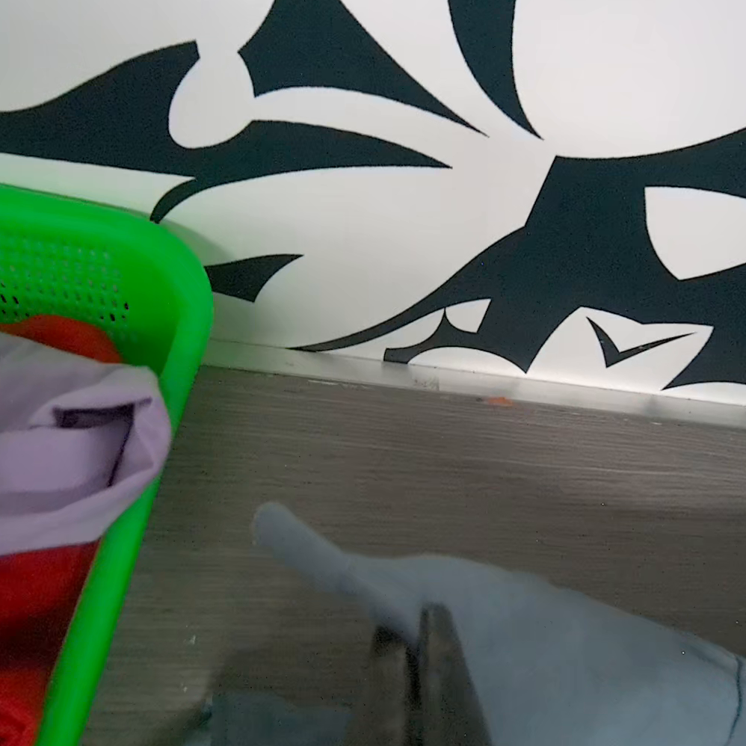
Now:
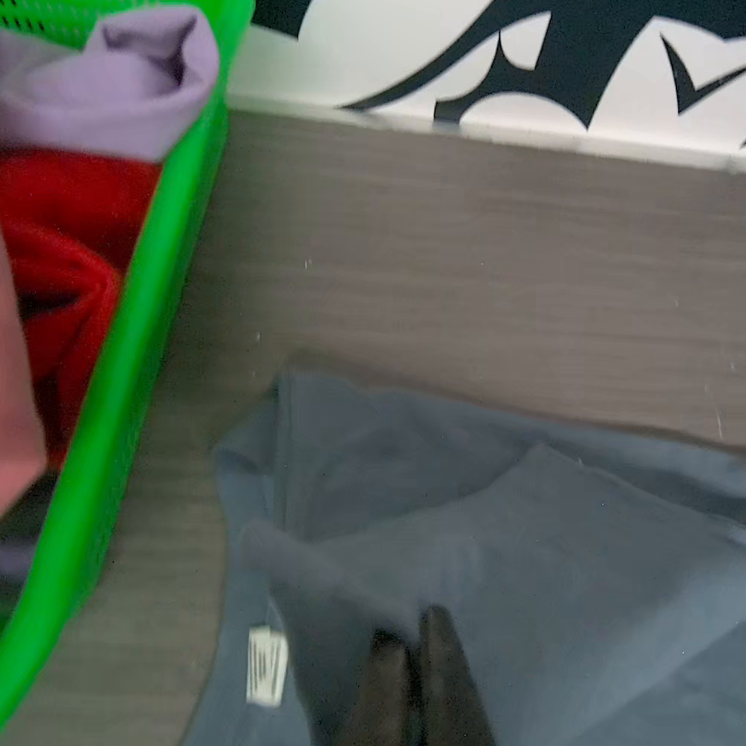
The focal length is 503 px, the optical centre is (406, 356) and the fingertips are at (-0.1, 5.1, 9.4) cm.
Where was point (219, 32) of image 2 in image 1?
[175, 363]
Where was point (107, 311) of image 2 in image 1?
out of view
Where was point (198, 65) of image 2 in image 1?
[148, 440]
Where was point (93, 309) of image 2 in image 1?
out of view
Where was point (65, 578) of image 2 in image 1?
out of view
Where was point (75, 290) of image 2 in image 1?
out of view
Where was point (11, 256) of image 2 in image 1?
out of view
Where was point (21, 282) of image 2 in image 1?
out of view
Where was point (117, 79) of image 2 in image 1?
[60, 469]
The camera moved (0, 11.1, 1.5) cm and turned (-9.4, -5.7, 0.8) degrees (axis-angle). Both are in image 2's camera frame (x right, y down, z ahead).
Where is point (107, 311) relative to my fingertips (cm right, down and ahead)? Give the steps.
Same point in image 1: out of view, so can't triangulate
Depth by eye ≈ 18.1 cm
Right of the camera = (x - centre x) · depth / focal length = (107 - 406) · 18.1 / 503 = -10.8 cm
Down from the camera = (y - centre y) · depth / focal length = (311 - 356) · 18.1 / 503 = -1.6 cm
Offset = (right, down, depth) - fingertips = (-10.8, -1.6, 18.1) - (-0.1, 5.1, 9.4) = (-10.7, -6.7, 8.7) cm
Would the fingertips close on that exact spot? no
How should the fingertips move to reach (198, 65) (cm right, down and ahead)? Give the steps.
Same point in image 1: (148, 440)
Lens distortion: small, but non-square pixels can throw off triangulation
Depth by eye ≈ 20.6 cm
Right of the camera ≈ -8.6 cm
Down from the camera ≈ -11.2 cm
Offset = (right, down, depth) - fingertips = (-8.6, -11.2, 20.6) - (-0.1, 5.1, 9.4) = (-8.5, -16.3, 11.2) cm
Would the fingertips close on that exact spot? no
